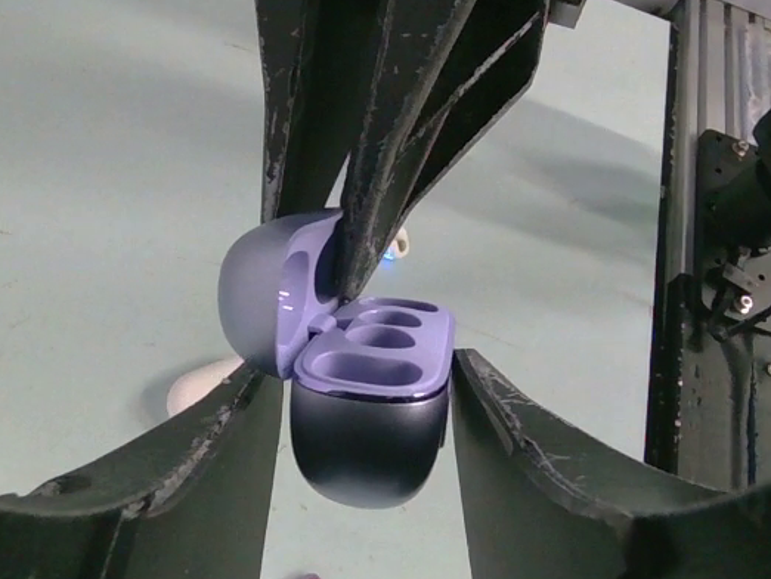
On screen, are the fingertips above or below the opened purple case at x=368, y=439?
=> above
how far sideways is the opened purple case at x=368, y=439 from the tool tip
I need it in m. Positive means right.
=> +0.001
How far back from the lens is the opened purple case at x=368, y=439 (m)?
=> 0.106
